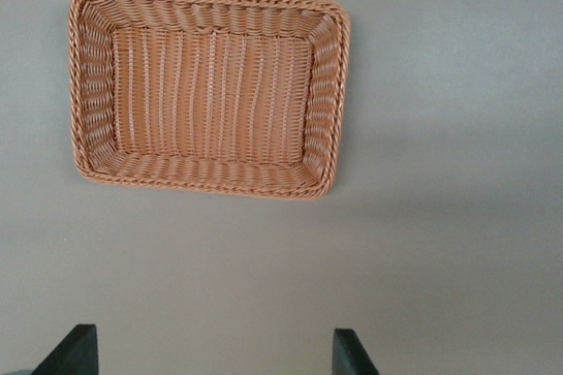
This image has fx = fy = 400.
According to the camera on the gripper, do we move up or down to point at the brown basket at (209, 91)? up
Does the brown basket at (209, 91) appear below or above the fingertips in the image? above
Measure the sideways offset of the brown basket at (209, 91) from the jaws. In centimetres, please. left: 3.4 cm
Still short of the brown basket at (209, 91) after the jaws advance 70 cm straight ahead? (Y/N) N
